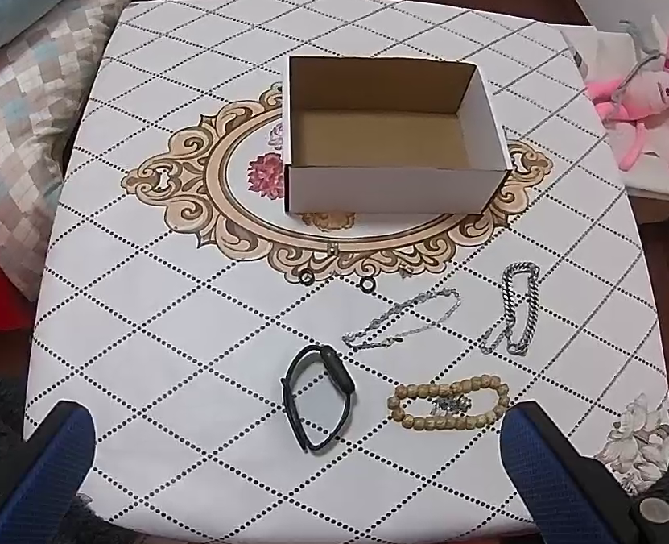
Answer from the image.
**Question:** What's the depth to the spot at x=486, y=262?
**Answer:** The spot at x=486, y=262 sits about 406 millimetres away.

**Question:** I want to know how far the spot at x=395, y=107 is from the camera.
**Answer:** 449 millimetres, roughly.

**Question:** I'm checking: the spot at x=10, y=54 further than 200 millimetres from the camera? Reply YES or NO.
**Answer:** YES

**Question:** Is the separation between the spot at x=205, y=188 and the camera under 270 millimetres? Reply YES or NO.
**Answer:** NO

**Question:** How far does the spot at x=85, y=216 lie from the point of view of this shot?
**Answer:** Maybe 388 millimetres.

